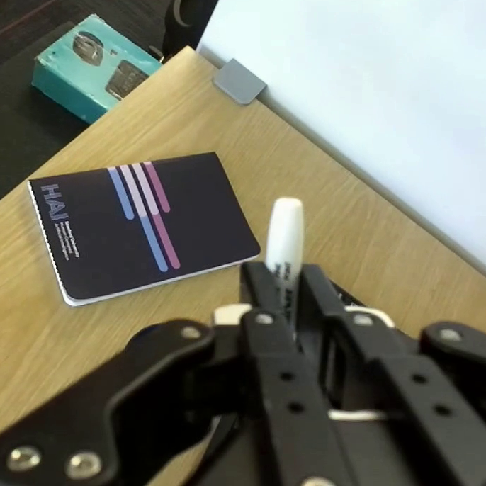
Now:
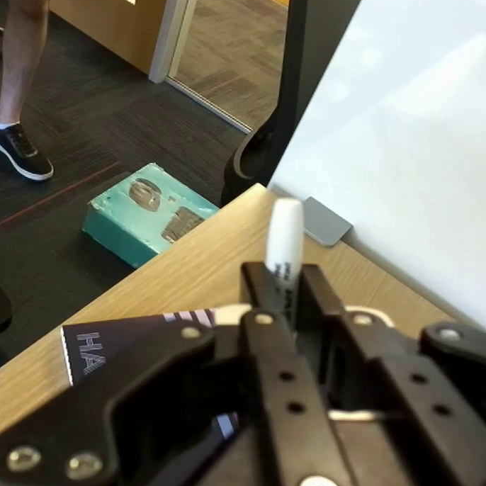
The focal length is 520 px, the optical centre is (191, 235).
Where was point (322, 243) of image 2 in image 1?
[240, 102]
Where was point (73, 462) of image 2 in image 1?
on the gripper
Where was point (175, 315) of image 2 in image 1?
[117, 170]
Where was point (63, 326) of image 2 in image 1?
[29, 180]
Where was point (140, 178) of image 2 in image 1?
[83, 31]
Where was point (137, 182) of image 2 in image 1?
[80, 35]
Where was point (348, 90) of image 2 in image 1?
out of view
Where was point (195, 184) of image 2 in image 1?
[139, 22]
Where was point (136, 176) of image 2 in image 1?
[78, 29]
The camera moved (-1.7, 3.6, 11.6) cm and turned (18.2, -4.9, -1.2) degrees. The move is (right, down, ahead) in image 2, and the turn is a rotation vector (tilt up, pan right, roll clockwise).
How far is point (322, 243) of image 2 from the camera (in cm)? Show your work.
Match in image 1: (240, 102)
Lens distortion: small
Corrected for the turn = (240, 102) rotated by (-18.2, 4.9, 1.2) degrees = (285, 271)
Parallax in x = 285 - 322 = -37 px
Pixels from centre = 285 - 191 = 94 px
Depth = (focal length · move right - pixels from centre · move ahead) / parallax = (520 · (-1.7) - 94 · 11.6) / (-37) = (-884 - 1090.4) / (-37) = -1974.4 / (-37) = 53.4 cm
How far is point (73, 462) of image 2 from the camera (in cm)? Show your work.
Match in image 1: it moves with the camera, so can't triangulate
Estimated depth ≈ 8.5 cm
